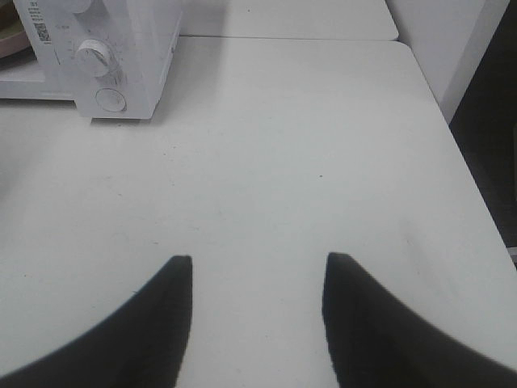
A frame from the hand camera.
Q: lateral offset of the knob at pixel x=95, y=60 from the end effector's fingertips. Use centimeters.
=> 17.0 cm to the left, roughly.
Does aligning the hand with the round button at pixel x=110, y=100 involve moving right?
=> no
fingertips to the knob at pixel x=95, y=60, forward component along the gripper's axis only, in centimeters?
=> 36.3 cm.
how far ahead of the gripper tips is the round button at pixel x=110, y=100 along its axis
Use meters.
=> About 0.410 m along the axis.
